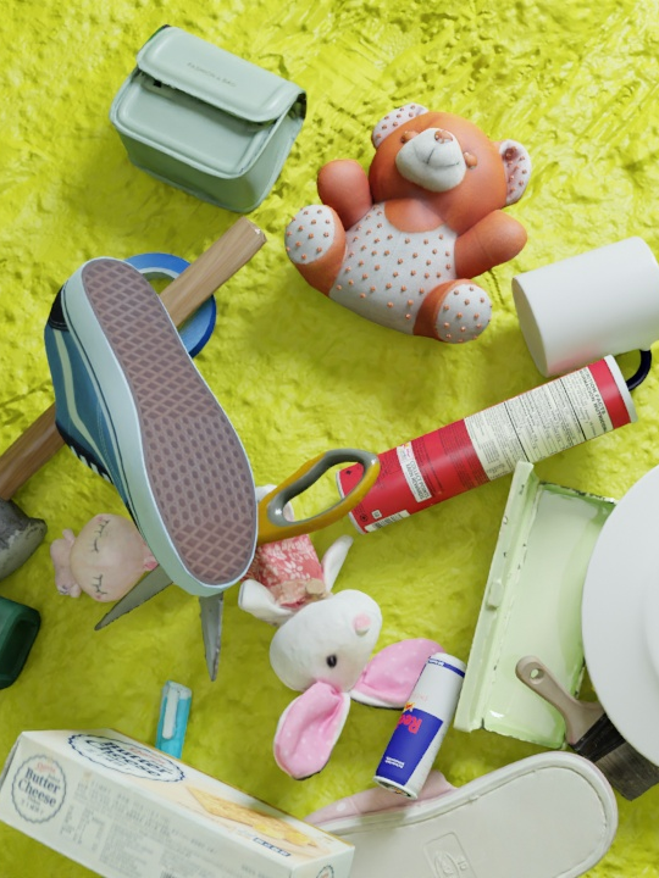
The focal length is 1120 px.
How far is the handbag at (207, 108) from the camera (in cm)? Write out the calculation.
Opposite edges: (124, 81), (286, 160)
True size across the view ≈ 13.7 cm
Size in the image = √((286 − 124)² + (160 − 81)²) = 180 px
Depth = focal length × true size ÷ size in the image = 1120 × 13.7 ÷ 180 = 85.2 cm
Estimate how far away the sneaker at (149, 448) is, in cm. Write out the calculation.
Opposite edges: (64, 283), (235, 583)
True size across the view ≈ 23.1 cm
Size in the image = √((235 − 64)² + (583 − 283)²) = 345 px
Depth = focal length × true size ÷ size in the image = 1120 × 23.1 ÷ 345 = 75.0 cm
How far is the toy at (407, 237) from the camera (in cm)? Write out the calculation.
Opposite edges: (321, 167), (516, 256)
True size across the view ≈ 15.9 cm
Size in the image = √((516 − 321)² + (256 − 167)²) = 214 px
Depth = focal length × true size ÷ size in the image = 1120 × 15.9 ÷ 214 = 83.2 cm
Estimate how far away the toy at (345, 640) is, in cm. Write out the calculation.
Opposite edges: (262, 545), (398, 709)
True size across the view ≈ 14.9 cm
Size in the image = √((398 − 262)² + (709 − 545)²) = 213 px
Depth = focal length × true size ÷ size in the image = 1120 × 14.9 ÷ 213 = 78.3 cm
